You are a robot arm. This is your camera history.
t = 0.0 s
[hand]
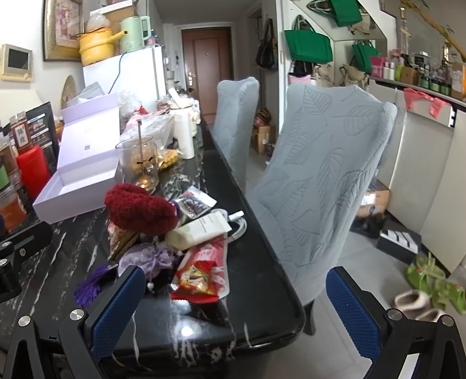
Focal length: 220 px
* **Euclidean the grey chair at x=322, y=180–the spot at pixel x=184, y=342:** 46.2 cm
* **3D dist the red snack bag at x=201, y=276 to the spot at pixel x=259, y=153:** 247.0 cm
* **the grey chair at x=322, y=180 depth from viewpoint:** 51.0 cm
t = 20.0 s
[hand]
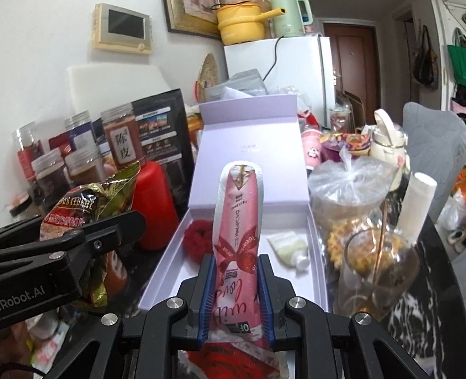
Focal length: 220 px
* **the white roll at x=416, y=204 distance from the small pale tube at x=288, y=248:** 22.7 cm
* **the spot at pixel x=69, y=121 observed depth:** 31.2 cm
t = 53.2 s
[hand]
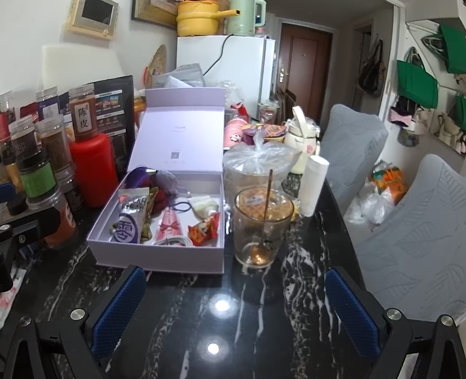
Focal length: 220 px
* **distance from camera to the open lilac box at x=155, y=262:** 30.9 cm
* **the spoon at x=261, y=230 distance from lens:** 28.5 cm
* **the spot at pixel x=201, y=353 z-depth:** 21.4 cm
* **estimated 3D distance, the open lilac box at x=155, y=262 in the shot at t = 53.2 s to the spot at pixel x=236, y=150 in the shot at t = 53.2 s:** 30.2 cm
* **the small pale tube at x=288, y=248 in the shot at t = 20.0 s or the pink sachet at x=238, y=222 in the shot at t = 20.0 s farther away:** the small pale tube
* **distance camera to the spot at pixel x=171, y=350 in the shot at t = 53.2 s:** 21.3 cm
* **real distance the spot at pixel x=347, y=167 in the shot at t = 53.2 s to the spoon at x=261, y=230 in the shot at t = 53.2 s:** 54.1 cm
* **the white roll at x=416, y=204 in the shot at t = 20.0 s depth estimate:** 25.6 cm
